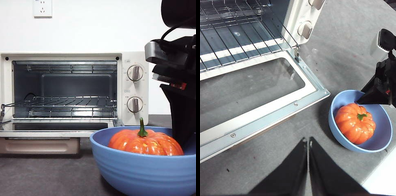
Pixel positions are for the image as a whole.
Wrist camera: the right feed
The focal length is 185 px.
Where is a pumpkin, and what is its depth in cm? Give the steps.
Position in the image: (354, 123)
Edge pixels: (341, 107), (369, 138)
Apparent size = sqrt((369 - 341)^2 + (138 - 107)^2) = 42 px
Real size: about 8.0 cm
Distance from the camera = focal length * real size / apparent size = 185 * 8.0 / 42 = 35.2 cm
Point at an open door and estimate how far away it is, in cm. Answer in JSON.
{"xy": [257, 90], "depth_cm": 38.6}
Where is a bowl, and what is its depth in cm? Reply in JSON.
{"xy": [383, 135], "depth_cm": 38.5}
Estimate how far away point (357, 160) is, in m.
0.381
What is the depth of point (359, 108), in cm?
38.0
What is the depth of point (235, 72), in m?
0.391
